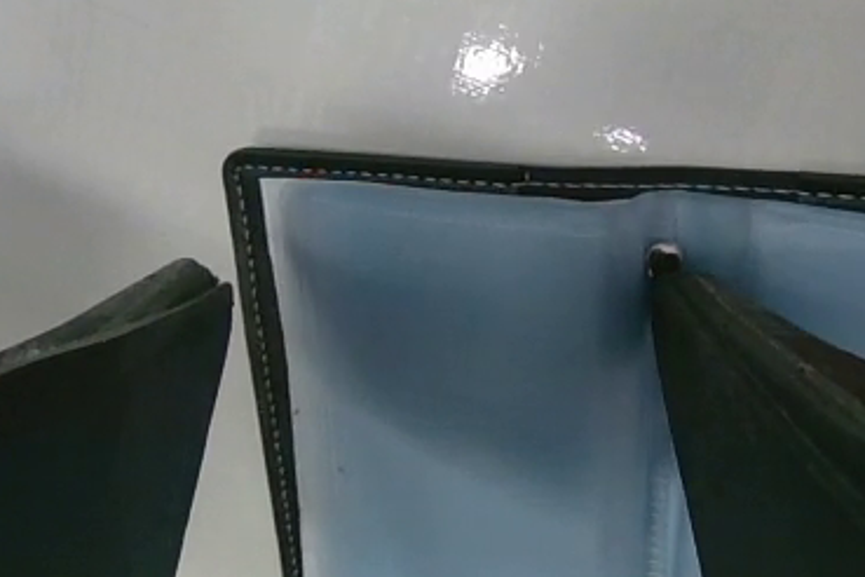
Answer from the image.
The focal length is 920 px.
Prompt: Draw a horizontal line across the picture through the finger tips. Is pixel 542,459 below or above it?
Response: below

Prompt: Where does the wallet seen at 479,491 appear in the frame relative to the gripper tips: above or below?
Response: below

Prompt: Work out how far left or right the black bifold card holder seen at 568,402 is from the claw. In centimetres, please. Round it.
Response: 2 right

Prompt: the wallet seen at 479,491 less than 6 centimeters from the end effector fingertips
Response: yes

